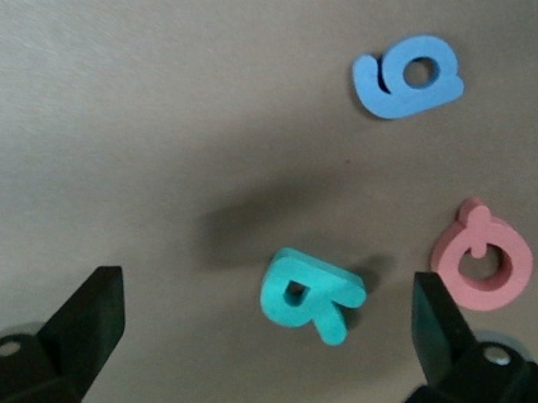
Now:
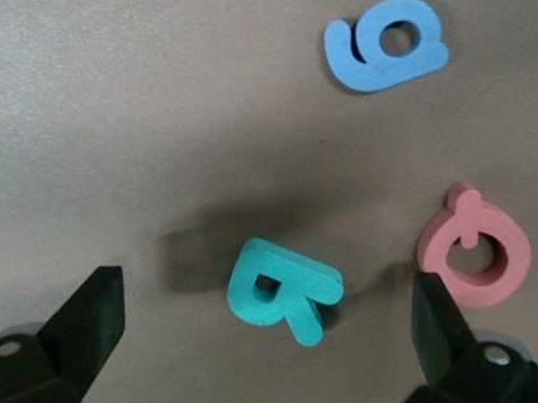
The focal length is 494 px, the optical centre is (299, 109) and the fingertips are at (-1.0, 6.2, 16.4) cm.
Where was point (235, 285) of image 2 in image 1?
[267, 290]
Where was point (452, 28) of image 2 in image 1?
[466, 63]
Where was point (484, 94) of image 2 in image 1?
[493, 120]
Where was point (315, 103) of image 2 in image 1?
[341, 126]
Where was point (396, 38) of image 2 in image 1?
[417, 71]
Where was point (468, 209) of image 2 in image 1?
[478, 223]
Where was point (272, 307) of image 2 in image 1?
[300, 310]
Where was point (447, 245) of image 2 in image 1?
[459, 254]
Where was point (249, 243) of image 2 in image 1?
[281, 253]
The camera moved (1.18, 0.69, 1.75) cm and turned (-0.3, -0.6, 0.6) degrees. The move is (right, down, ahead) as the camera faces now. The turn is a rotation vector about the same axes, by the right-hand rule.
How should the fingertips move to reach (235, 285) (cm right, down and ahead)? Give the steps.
Match in image 1: (267, 290)
Lens distortion: small
Without the rotation = (267, 290) rotated by (0.3, 0.6, -0.6) degrees = (274, 287)
Shift in x = 274 - 235 = 39 px
Pixels from centre = 274 - 299 = -25 px
Depth = (focal length * move right - pixels from centre * move ahead) / shift = (494 * 1.18 - (-25) * 1.75) / 39 = (582.92 - (-43.75)) / 39 = 626.67 / 39 = 16.1 cm
Right of the camera = (x - centre x) * depth / focal length = (235 - 299) * 16.1 / 494 = -2.1 cm
Down from the camera = (y - centre y) * depth / focal length = (285 - 109) * 16.1 / 494 = 5.7 cm
Offset = (right, down, depth) - fingertips = (-2.1, 5.7, 16.1) - (-1.0, 6.2, 16.4) = (-1.1, -0.5, -0.3) cm
Between the fingers? yes
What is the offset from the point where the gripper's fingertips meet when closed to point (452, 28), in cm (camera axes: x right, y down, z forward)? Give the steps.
Match in image 1: (466, 63)
Lens distortion: small
Without the rotation = (466, 63) rotated by (0.3, 0.6, -0.6) degrees = (471, 58)
Shift in y = 58 - 28 = 30 px
Pixels from centre = 58 - 109 = -51 px
Depth = (focal length * move down - pixels from centre * move ahead) / shift = (494 * 0.69 - (-51) * 1.75) / 30 = (340.86 - (-89.25)) / 30 = 430.11 / 30 = 14.3 cm
Right of the camera = (x - centre x) * depth / focal length = (452 - 299) * 14.3 / 494 = 4.4 cm
Down from the camera = (y - centre y) * depth / focal length = (28 - 109) * 14.3 / 494 = -2.3 cm
Offset = (right, down, depth) - fingertips = (4.4, -2.3, 14.3) - (-1.0, 6.2, 16.4) = (5.4, -8.5, -2.1) cm
Between the fingers? no
